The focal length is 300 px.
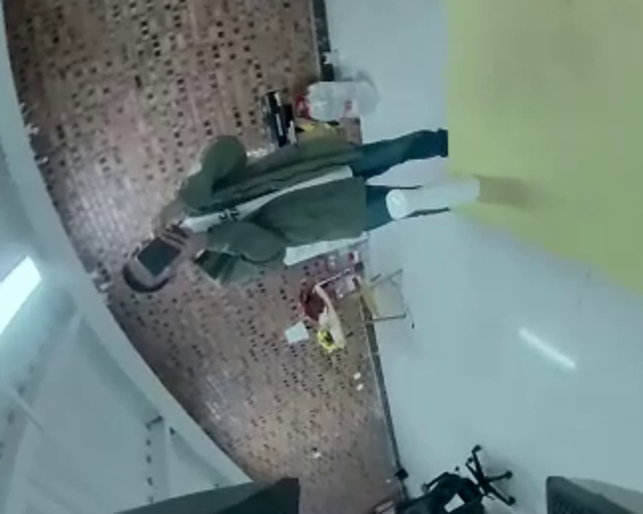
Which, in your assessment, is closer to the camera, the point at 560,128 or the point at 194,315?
the point at 560,128

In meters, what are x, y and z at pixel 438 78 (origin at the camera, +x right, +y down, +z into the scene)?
(0.553, -0.988, 1.512)

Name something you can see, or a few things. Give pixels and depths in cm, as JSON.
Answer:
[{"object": "bottle", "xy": [434, 198], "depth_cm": 53.9}]

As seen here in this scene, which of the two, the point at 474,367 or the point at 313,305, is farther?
the point at 313,305

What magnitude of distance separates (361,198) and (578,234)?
0.823 metres

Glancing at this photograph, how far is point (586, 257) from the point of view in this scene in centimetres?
37.9

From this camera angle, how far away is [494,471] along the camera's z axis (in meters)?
1.795

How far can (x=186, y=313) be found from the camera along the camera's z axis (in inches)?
109.72

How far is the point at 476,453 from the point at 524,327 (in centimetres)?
155.0

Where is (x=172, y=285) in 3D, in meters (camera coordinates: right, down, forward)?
(-1.302, 0.200, 2.686)

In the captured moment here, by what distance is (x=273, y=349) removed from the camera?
317.2 centimetres

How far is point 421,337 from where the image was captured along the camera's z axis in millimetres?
2454

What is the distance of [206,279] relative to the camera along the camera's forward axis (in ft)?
9.102

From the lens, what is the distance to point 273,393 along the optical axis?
331.8cm

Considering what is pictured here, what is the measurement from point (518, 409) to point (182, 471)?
11.572 ft

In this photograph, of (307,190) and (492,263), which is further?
(492,263)

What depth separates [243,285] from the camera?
290.0 centimetres

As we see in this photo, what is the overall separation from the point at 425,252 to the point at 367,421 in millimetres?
3067
